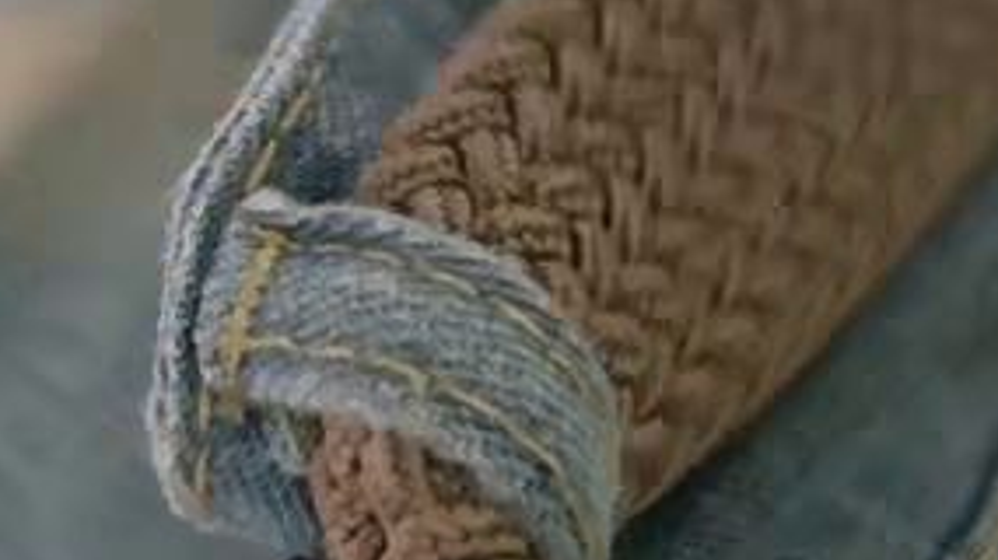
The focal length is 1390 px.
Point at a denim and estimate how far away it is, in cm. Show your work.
Pixel: (320, 309)
Edges: (161, 334), (614, 456)
Size in the image = √((614 - 161)² + (456 - 334)²) = 469 px
Real size ≈ 2.9 cm
Distance from the camera = focal length · real size / size in the image = 1390 · 2.9 / 469 = 8.6 cm
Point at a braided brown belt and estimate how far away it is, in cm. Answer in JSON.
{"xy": [758, 75], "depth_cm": 10.2}
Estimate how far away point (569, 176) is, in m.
0.09
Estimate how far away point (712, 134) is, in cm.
9.9
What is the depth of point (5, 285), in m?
0.24
